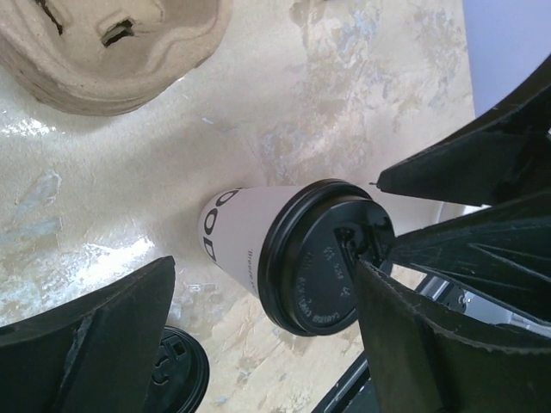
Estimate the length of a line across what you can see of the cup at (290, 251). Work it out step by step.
True size ≈ 8.2 cm
Edges: (250, 292), (355, 187)
Size in the image = √((355 - 250)² + (292 - 187)²) = 148 px
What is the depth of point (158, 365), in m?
0.238
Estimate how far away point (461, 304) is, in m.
0.532
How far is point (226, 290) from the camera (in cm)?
28.0
